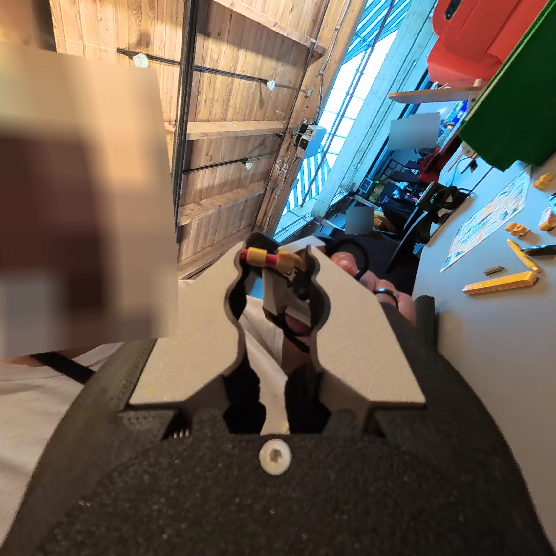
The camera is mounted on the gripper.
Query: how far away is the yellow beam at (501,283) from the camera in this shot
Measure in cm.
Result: 22.0 centimetres.
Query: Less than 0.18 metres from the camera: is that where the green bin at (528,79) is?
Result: No.
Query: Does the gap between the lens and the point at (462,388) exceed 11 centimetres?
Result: No.
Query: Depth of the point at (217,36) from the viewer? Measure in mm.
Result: 2957 millimetres.
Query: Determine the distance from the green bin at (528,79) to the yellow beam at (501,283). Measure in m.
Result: 0.242 metres.
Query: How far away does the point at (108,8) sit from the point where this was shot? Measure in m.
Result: 2.062 metres.
